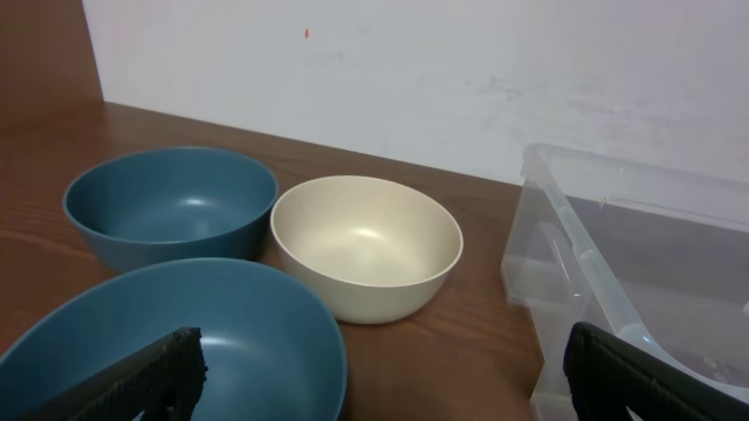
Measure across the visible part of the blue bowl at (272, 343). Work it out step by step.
True size ~ 16.6 cm
Opposite edges: (19, 339), (341, 339)
Apparent size = 341 - 19 = 322 px
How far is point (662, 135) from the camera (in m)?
0.525
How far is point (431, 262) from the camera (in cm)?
36.8
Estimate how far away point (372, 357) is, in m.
0.293
